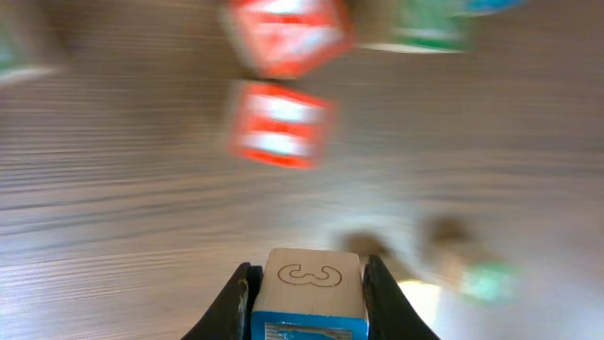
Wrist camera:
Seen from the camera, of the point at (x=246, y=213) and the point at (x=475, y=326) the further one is the point at (x=475, y=326).
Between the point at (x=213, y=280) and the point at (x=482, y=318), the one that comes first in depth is the point at (x=213, y=280).
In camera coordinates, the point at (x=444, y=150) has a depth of 7.4 inches.
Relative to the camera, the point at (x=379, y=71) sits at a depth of 6.3 inches.
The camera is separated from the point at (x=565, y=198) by 9.3 inches.
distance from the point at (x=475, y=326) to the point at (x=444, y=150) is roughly 6.7 inches
